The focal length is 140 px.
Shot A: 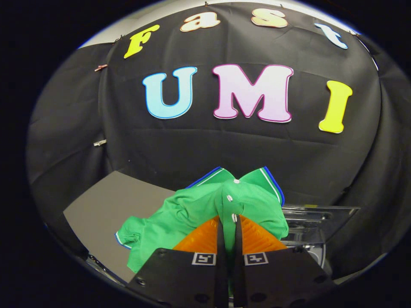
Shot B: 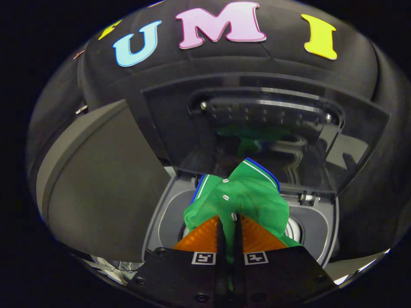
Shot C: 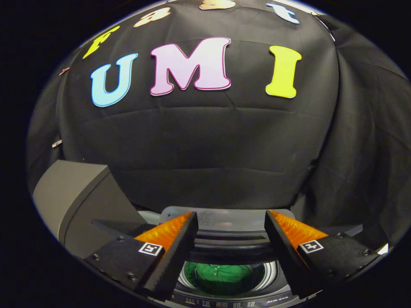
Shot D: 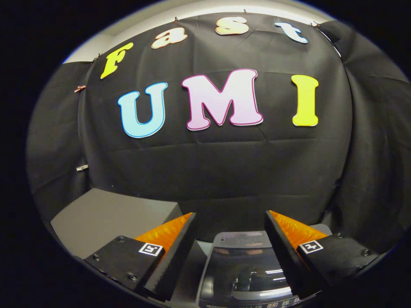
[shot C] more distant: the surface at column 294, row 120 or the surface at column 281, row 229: the surface at column 294, row 120
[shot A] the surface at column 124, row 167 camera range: 1088 mm
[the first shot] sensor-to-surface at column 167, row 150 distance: 863 mm
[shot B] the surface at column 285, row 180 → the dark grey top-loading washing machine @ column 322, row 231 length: 166 mm
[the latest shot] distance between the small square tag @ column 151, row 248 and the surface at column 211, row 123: 645 mm
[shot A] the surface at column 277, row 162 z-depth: 664 mm
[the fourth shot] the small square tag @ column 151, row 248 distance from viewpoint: 65 mm
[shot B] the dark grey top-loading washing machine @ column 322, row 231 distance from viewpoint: 169 mm
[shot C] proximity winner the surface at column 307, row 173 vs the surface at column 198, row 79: the surface at column 198, row 79
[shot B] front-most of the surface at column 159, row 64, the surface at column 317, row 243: the surface at column 317, row 243
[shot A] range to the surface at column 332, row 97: 410 mm
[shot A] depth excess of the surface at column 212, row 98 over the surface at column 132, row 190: 279 mm
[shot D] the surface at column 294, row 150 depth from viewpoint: 601 mm
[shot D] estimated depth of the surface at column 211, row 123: 662 mm
